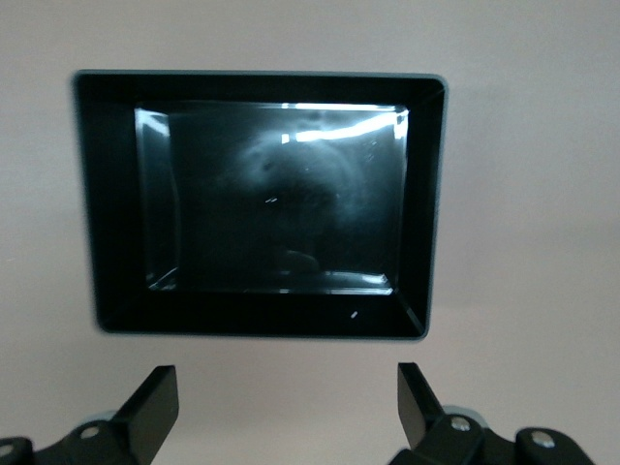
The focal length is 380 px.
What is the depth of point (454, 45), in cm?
39.4
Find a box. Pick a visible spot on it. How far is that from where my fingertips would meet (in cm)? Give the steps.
Where the fingertips would meet: at (287, 370), depth ≈ 16.4 cm
Box: at (117, 203), depth ≈ 39.6 cm
Ahead = object depth − fingertip depth = 39.6 − 16.4 = 23.2 cm
Right of the fingertips ≈ -19.6 cm
Down from the fingertips ≈ -9.2 cm
Total distance = √(ahead² + right² + down²) = √(23.2² + (-19.6)² + (-9.2)²) = 31.7 cm
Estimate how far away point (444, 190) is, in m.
0.426
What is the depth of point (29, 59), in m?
0.406
